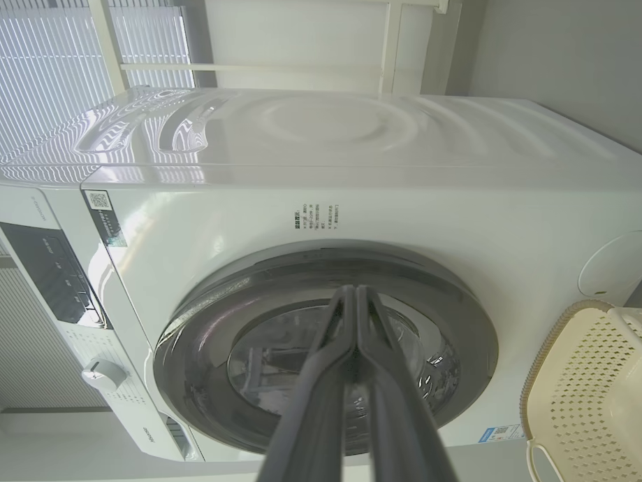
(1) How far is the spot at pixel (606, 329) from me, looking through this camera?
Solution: 42.0 centimeters
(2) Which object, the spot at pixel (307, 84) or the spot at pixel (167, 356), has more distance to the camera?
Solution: the spot at pixel (307, 84)
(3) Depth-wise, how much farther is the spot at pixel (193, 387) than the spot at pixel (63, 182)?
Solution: 13.0 centimeters
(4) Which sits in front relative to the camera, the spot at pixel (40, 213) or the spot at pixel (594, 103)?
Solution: the spot at pixel (40, 213)
